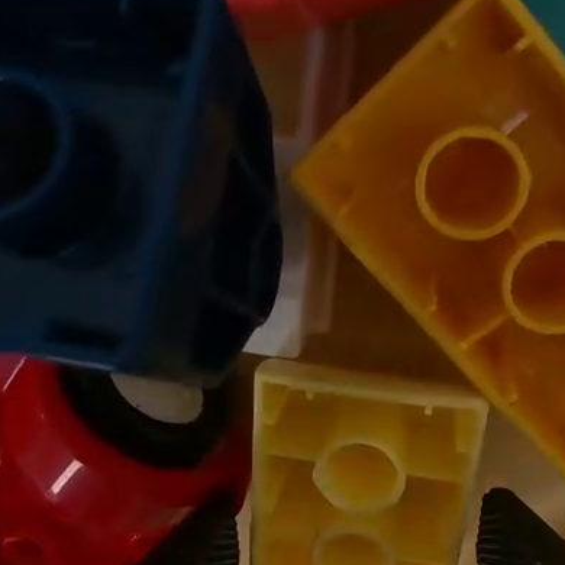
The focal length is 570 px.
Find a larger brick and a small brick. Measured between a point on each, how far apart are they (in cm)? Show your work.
Larger brick: pixel (548, 264), depth ≈ 7.5 cm
Small brick: pixel (360, 523), depth ≈ 8.8 cm
Offset in the image plane ≈ 4.6 cm
Depth offset = 8.8 − 7.5 = 1.3 cm
Distance = √(offset in the image plane² + depth offset²) = √(4.6² + 1.3²) = 4.8 cm
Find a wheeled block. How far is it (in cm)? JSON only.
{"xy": [100, 436], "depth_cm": 8.0}
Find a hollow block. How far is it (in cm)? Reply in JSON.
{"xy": [57, 228], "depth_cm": 4.8}
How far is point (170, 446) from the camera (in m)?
0.086
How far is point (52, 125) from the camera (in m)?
0.051
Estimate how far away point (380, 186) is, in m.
0.074
